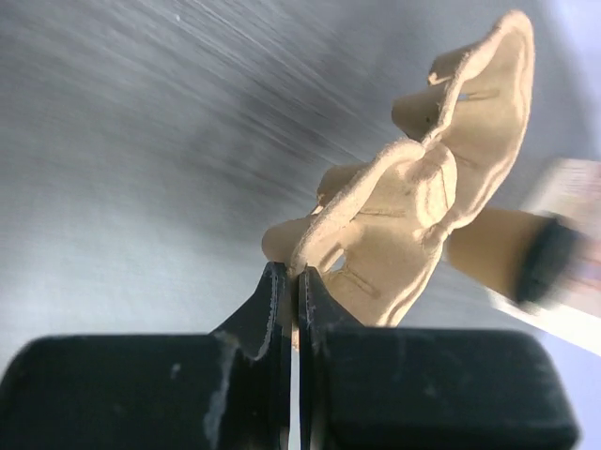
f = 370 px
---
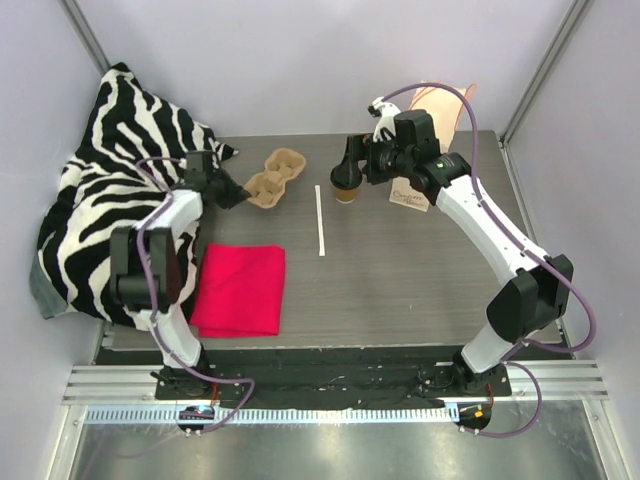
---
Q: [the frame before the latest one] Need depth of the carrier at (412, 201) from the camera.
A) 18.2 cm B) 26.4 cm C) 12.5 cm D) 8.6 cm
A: A) 18.2 cm
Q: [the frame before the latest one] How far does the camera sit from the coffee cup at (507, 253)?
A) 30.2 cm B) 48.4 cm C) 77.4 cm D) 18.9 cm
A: A) 30.2 cm
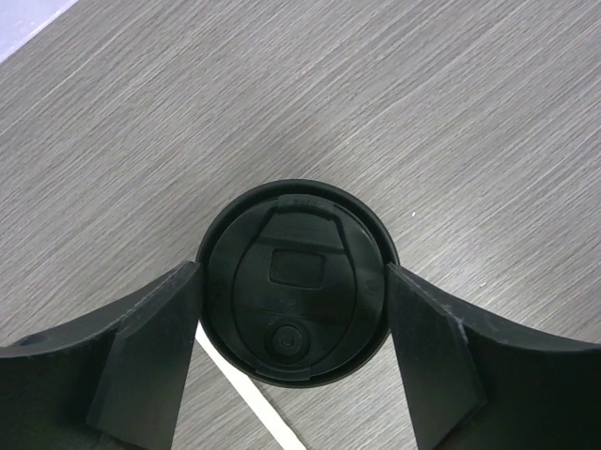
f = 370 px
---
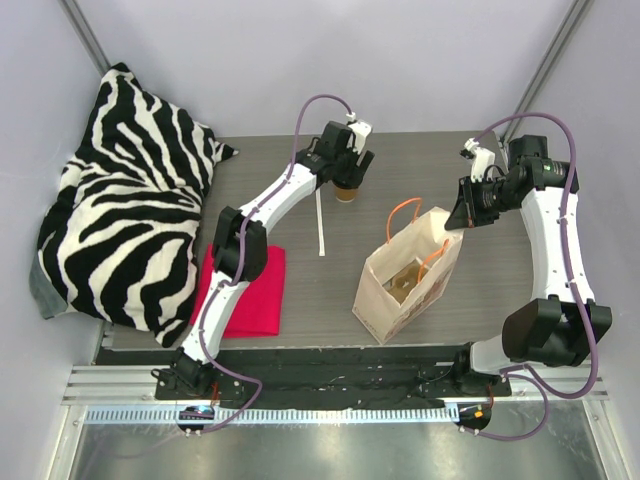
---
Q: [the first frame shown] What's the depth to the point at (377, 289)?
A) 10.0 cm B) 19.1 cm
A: B) 19.1 cm
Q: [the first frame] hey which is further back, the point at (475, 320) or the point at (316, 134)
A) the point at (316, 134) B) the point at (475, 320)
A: B) the point at (475, 320)
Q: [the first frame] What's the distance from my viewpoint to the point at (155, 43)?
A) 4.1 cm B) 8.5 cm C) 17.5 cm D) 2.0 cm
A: C) 17.5 cm
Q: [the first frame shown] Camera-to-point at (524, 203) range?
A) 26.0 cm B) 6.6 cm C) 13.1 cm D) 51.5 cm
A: D) 51.5 cm
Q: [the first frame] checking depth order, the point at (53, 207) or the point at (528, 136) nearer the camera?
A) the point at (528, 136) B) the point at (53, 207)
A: B) the point at (53, 207)
